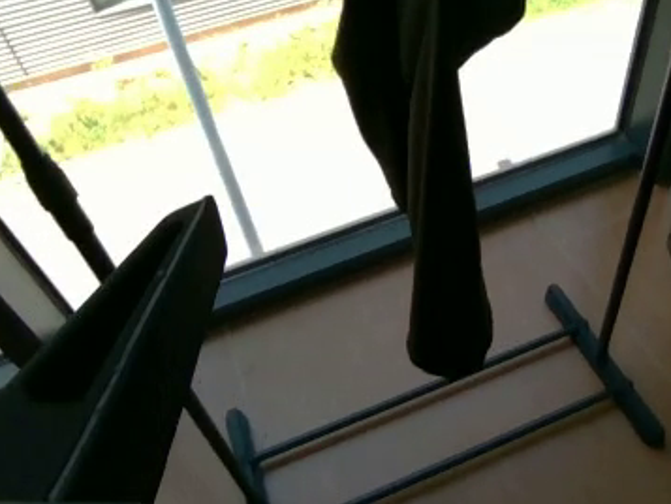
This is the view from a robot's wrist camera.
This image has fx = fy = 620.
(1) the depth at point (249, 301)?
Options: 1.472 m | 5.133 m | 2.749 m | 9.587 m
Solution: 1.472 m
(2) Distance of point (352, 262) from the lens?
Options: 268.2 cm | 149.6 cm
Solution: 149.6 cm
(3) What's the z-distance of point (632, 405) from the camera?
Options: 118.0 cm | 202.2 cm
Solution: 118.0 cm
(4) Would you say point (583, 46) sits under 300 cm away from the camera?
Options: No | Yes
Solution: Yes
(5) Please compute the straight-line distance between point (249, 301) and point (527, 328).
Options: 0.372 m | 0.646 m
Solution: 0.646 m
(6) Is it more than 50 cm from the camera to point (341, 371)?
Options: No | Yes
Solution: Yes
